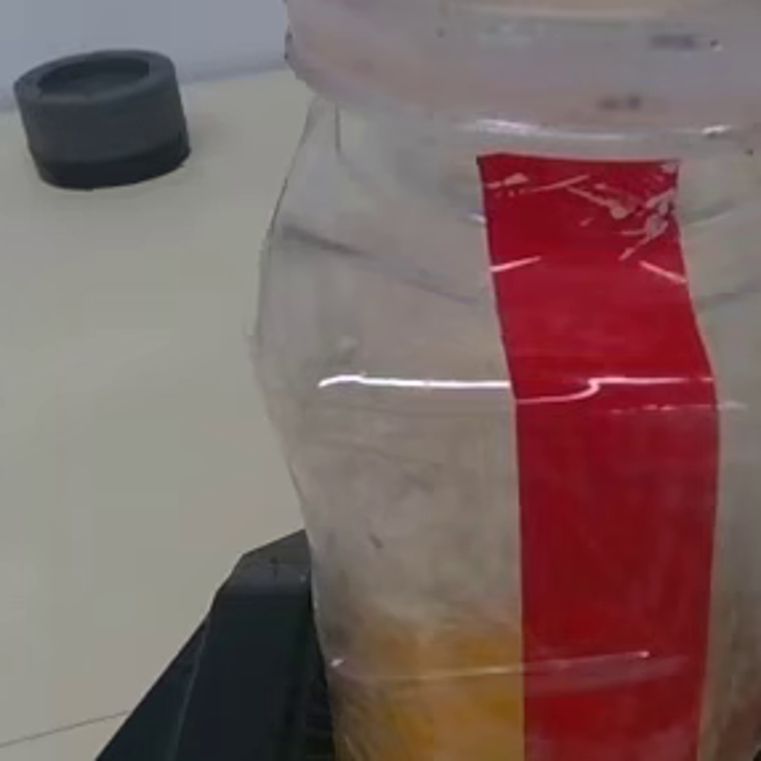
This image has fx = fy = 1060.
Operator: Left or right: which way does the bottle travel to reach the cap at (99, 115) in this shot?
Robot: left
Operator: If someone dragged the bottle to the cap at (99, 115), would that drag bring the object closer to the camera or farther from it?
Robot: farther
Operator: To get to the bottle, does the cap at (99, 115) need to travel up or down in the frame?
Robot: down
Operator: Does the cap at (99, 115) have a width above 3 centimetres? Return a boolean.
Robot: True
